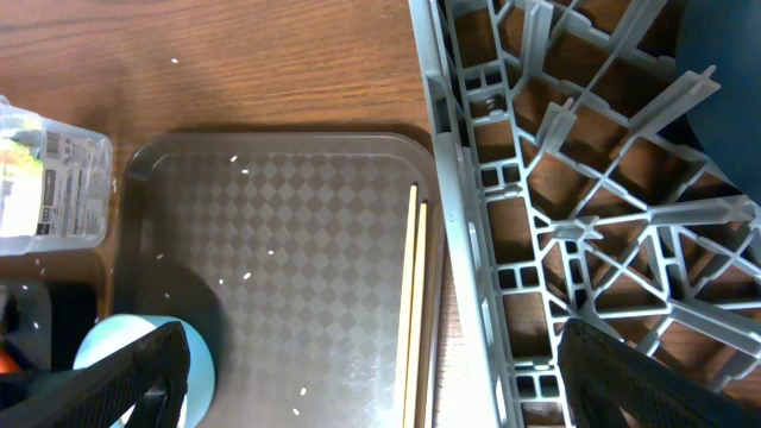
The forward distance from the fingertips along the gripper's axis to the light-blue cup @ column 120, row 328 is 6.5 inches.
I need to move sideways to line up with the light-blue cup @ column 120, row 328, and the move is 8.1 inches left.
